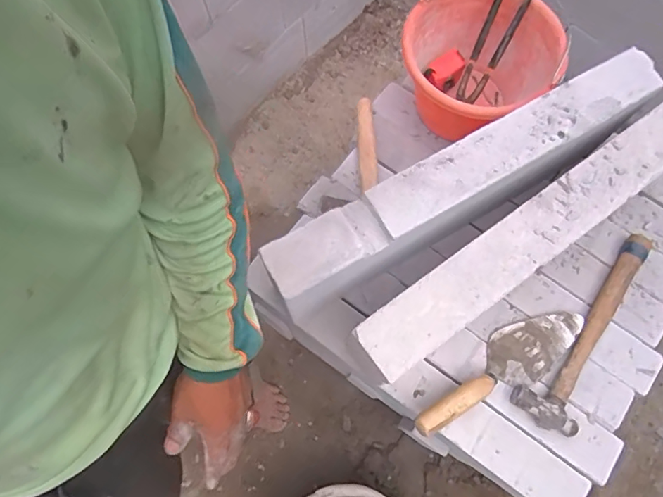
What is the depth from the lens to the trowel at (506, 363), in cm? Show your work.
Edges: (417, 416), (576, 338)
Real size across the line of sight ≈ 25.9 cm
Apparent size = √((576 - 417)² + (416 - 338)²) = 177 px
Focal length ≈ 480 px
Depth = focal length · real size / apparent size = 480 · 25.9 / 177 = 70.2 cm
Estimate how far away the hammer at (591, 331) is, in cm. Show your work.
Edges: (629, 235), (549, 429)
Real size across the line of sight ≈ 32.1 cm
Apparent size = √((629 - 549)² + (429 - 235)²) = 210 px
Depth = focal length · real size / apparent size = 480 · 32.1 / 210 = 73.4 cm
